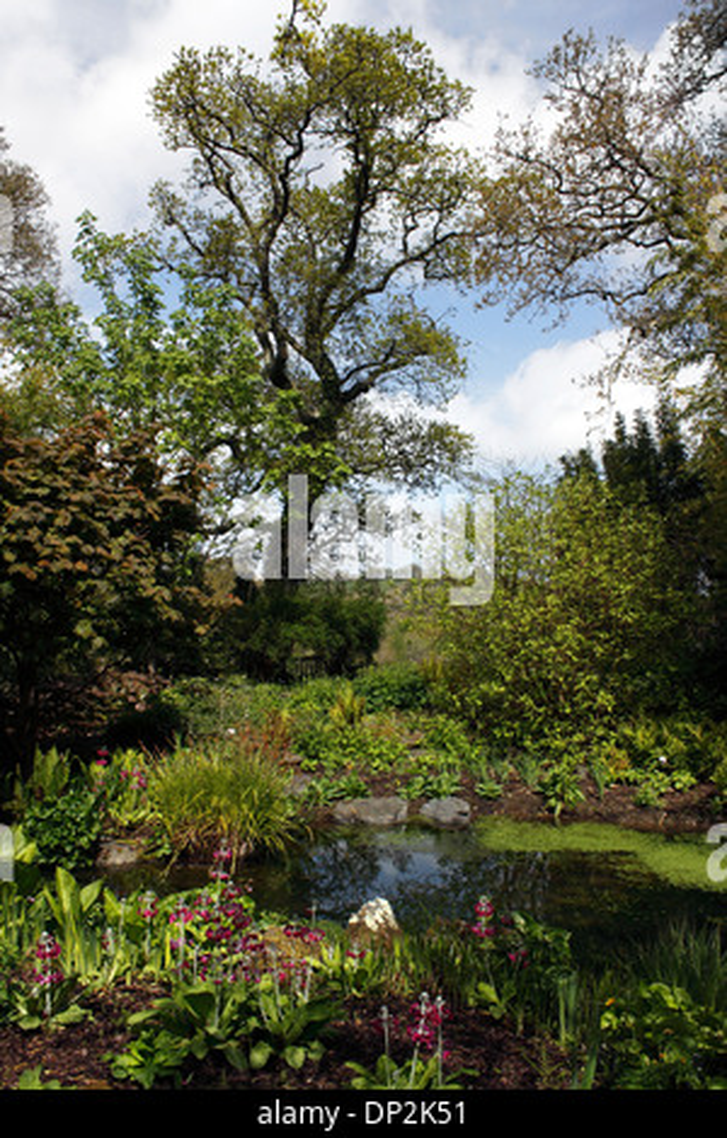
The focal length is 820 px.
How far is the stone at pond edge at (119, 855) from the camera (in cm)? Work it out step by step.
Endpoints: (99, 853), (142, 853)
Physical size ≈ 30.1 cm
Apparent size = 142 − 99 = 43 px
Depth = focal length × physical size ÷ apparent size = 820 × 30.1 ÷ 43 = 574.0 cm
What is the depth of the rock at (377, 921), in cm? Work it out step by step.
Endpoints: (347, 928), (399, 928)
Physical size ≈ 24.7 cm
Apparent size = 399 − 347 = 52 px
Depth = focal length × physical size ÷ apparent size = 820 × 24.7 ÷ 52 = 389.5 cm
